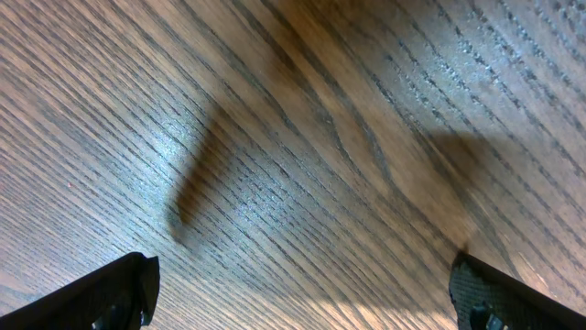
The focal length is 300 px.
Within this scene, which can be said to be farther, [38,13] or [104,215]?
[104,215]

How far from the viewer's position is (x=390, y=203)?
0.089 metres

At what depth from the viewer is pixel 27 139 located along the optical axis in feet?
0.308

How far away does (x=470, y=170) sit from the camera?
8.2 centimetres

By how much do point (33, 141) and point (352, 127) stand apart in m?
0.100

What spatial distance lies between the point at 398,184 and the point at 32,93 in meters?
0.110

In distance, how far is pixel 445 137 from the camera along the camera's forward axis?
0.078m

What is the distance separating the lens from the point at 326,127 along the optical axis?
8.1 centimetres

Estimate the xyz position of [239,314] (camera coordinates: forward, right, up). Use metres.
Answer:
(0.122, -0.022, -0.061)

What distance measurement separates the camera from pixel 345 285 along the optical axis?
107 mm

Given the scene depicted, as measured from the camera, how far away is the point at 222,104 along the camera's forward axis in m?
0.081

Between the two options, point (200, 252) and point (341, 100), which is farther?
point (200, 252)

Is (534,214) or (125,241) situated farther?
(125,241)

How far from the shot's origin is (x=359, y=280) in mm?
105

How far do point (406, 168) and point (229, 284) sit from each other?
3.08 inches

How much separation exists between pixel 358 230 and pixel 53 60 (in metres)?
0.101

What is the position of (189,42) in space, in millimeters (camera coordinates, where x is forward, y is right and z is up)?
(74, -26, 31)

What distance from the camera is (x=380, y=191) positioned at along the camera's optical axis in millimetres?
88

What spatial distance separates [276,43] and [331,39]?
0.044ft

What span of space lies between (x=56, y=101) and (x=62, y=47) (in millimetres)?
17

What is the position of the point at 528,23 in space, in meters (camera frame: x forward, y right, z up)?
(0.064, 0.051, 0.031)
